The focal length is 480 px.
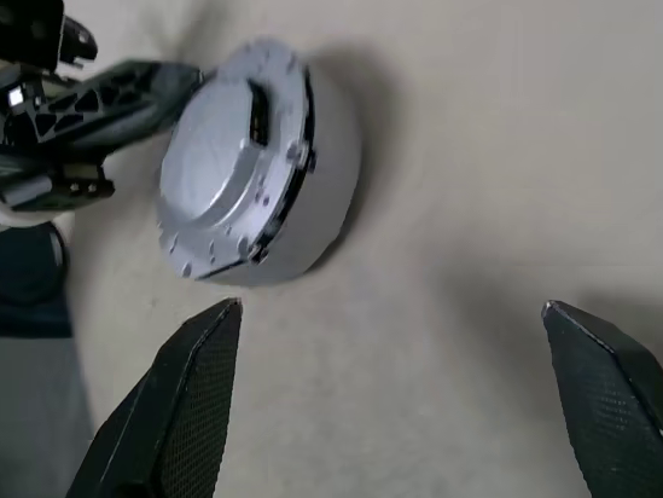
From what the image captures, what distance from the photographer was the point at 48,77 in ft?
0.653

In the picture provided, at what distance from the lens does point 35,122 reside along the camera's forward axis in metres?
0.191

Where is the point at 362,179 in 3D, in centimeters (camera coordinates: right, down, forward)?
(1.1, -2.3, 16.1)

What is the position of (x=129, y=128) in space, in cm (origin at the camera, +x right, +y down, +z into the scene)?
(-8.1, -4.8, 19.1)

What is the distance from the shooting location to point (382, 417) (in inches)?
5.45

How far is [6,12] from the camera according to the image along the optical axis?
203 mm

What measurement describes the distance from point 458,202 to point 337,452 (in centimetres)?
8.4

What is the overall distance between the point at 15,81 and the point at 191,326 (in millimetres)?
165

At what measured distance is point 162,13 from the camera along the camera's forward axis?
306mm

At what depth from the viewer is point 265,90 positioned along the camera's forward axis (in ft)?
0.486

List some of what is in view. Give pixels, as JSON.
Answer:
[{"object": "housing", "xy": [320, 204]}]

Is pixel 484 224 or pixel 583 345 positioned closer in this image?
pixel 583 345

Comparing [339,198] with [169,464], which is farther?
[339,198]

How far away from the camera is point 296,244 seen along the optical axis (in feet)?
0.477

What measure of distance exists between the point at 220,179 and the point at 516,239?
0.279 ft

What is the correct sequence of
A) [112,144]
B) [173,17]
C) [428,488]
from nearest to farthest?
[428,488] → [112,144] → [173,17]

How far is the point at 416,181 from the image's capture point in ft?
0.483

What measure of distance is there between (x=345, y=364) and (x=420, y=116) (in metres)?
0.082
